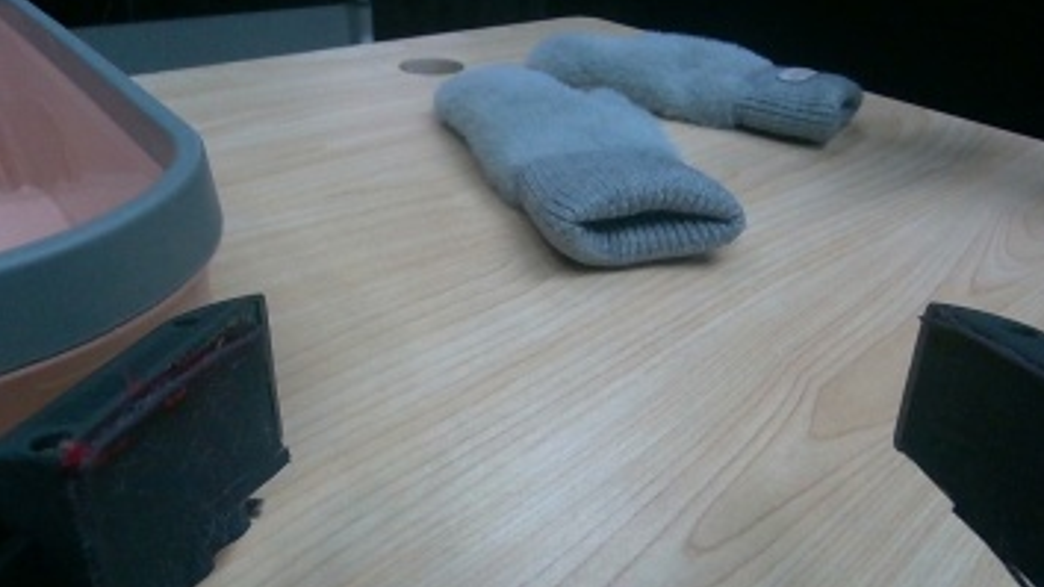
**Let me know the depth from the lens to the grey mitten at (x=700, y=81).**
It's 41 cm away.

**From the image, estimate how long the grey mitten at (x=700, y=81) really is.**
That's around 21 cm.

